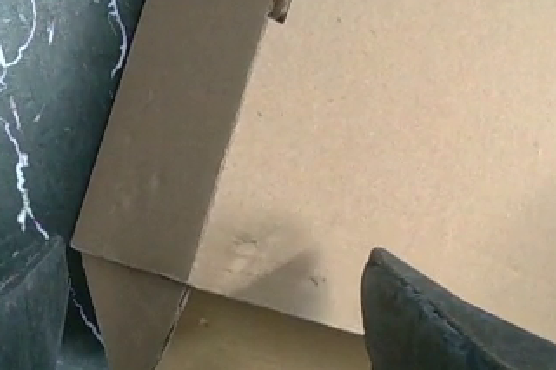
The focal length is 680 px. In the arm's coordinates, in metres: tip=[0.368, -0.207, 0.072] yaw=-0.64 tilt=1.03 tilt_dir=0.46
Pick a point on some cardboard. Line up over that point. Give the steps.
Cardboard: pixel (487, 94)
Where the gripper would land: (210, 262)
Gap right in the picture ≈ 0.091 m
Gap up in the picture ≈ 0.043 m
Picture right, in the arm's axes = (cos(yaw), sin(yaw)) = (cos(-0.64), sin(-0.64)) = (0.802, -0.597)
Picture up, in the arm's axes = (-sin(yaw), cos(yaw)) = (0.597, 0.802)
Move = gap right × picture right + gap up × picture up = 0.091 × (0.802, -0.597) + 0.043 × (0.597, 0.802) = (0.099, -0.020) m
New position = tip + move = (0.368, -0.207) + (0.099, -0.020) = (0.467, -0.227) m
Distance to move = √(0.099² + (-0.020)²) = 0.101 m
Lined up to begin with (within 0.02 m)? 0.101 ≥ 0.02, so no
